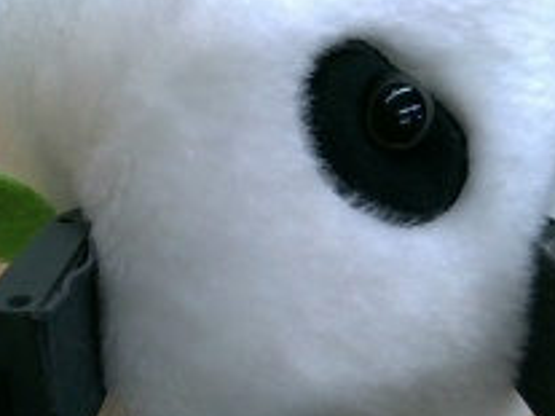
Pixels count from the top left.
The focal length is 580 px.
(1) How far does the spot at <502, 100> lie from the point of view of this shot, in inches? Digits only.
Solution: 3.4
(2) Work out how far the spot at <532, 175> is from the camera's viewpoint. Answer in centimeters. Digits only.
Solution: 8.8
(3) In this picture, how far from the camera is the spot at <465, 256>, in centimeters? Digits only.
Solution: 8.6
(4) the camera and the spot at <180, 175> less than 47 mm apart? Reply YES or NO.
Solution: NO
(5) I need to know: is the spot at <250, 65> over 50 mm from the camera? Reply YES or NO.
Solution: YES
